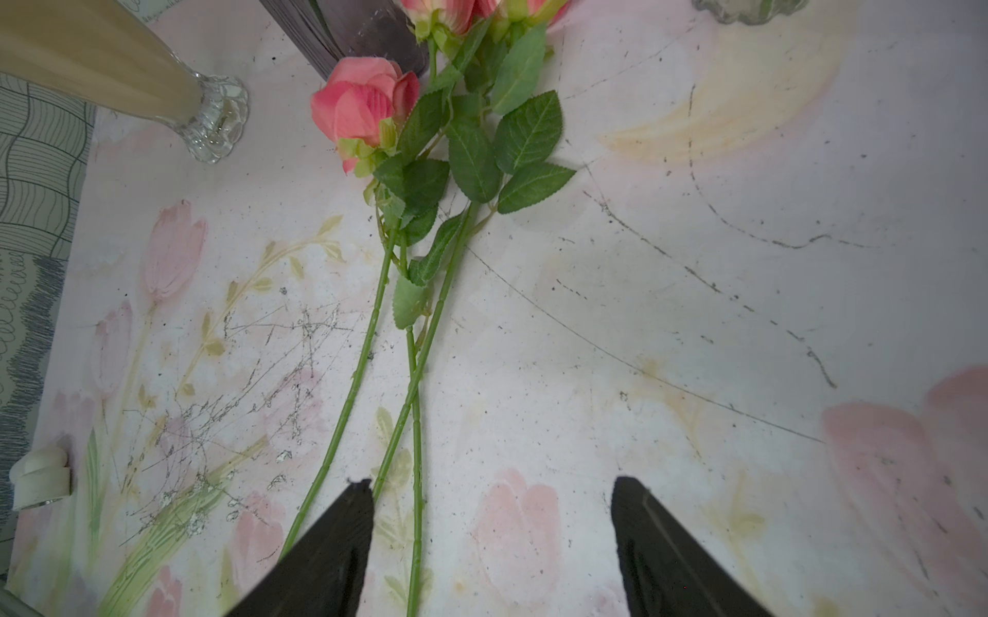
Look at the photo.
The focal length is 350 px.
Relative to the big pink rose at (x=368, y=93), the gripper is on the right.
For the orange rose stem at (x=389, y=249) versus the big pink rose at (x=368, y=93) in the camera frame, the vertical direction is down.
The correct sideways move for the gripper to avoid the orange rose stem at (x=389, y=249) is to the right.
